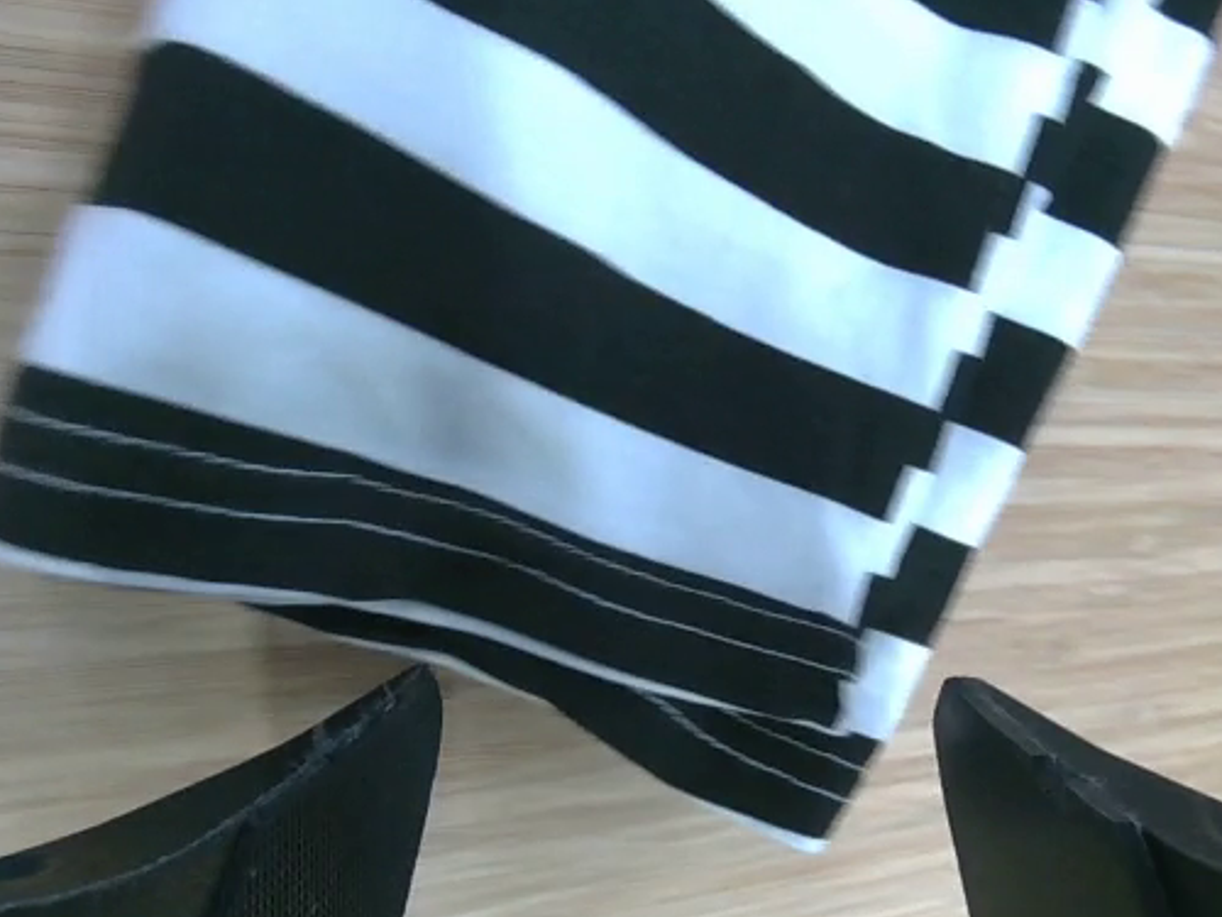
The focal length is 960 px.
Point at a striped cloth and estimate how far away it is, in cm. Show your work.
Pixel: (592, 355)
Endpoints: (130, 107), (1031, 427)
Apparent size = √((1031 - 130)² + (427 - 107)²) = 956 px
Physical size ≈ 13.8 cm
Depth = focal length × physical size / apparent size = 960 × 13.8 / 956 = 13.9 cm
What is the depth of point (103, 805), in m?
0.139
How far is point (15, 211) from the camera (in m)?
0.117
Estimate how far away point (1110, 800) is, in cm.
9.6
